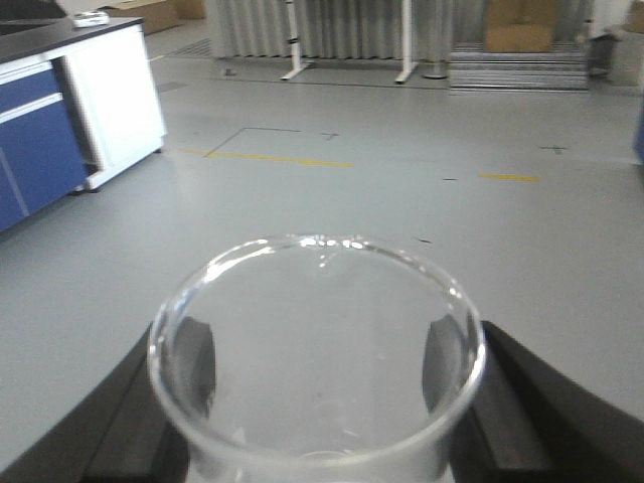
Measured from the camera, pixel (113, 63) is 2.66 metres away.
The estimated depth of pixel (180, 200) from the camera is 2.52 metres.
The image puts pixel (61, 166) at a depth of 2.44 metres.
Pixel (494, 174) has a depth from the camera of 2.57 metres.
